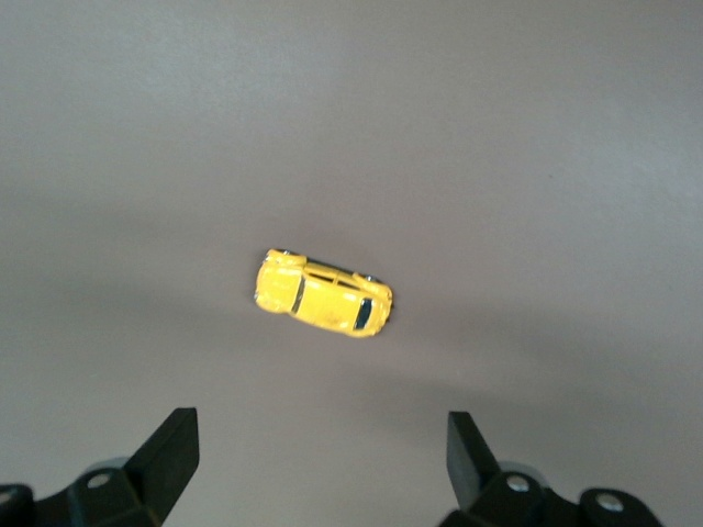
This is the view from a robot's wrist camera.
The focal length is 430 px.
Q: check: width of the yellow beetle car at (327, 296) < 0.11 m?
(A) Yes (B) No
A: A
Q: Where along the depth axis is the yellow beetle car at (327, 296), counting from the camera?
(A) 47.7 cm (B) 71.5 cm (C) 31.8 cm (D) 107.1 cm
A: C
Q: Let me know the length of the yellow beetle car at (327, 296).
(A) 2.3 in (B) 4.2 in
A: B
